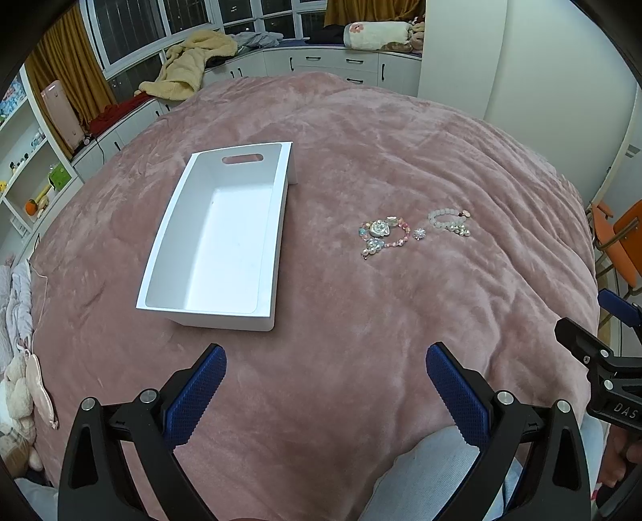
Prompt: Give the 3D distance separating pixel (266,482) and pixel (341,395). I need it in metres. Answer in JSON.
Response: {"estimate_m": 0.159}

Prompt: Is it pixel (113,253) or pixel (465,153) that's closer to the camera? Answer in JSON.
Response: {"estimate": "pixel (113,253)"}

Prompt: Estimate the distance between the camera and pixel (307,73). I need it in metres. Answer in JSON.
Response: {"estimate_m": 0.668}

Prompt: Taking depth into account, what's the distance between pixel (465,153) and pixel (307,73)? I need it in metres. Answer in JSON.
Response: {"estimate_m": 0.628}

Prompt: Pixel (326,213) is further than pixel (266,482) by how much? I need it in metres. Answer in JSON.
Response: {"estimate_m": 0.181}

Prompt: Can you see whether pixel (378,297) or pixel (341,395) is farther from the camera? Answer in JSON.
Response: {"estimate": "pixel (378,297)"}

Prompt: Straight-line distance, pixel (113,253) to pixel (378,297)? I need it in metres. Answer in JSON.
Response: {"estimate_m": 0.529}

